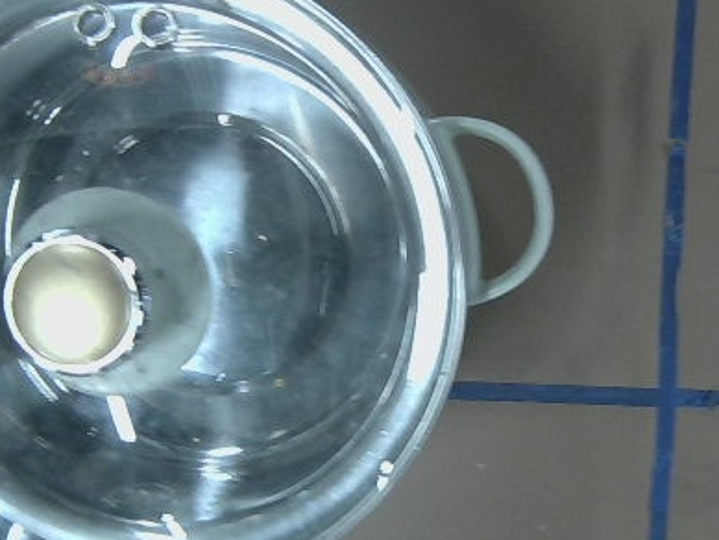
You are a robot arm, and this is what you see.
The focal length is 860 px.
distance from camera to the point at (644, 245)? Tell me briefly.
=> Approximately 433 millimetres.
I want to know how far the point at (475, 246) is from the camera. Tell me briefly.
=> Maybe 331 millimetres.
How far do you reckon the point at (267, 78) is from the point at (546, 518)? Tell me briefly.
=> About 268 millimetres apart.
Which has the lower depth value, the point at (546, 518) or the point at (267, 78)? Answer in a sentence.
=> The nearer one is the point at (267, 78).
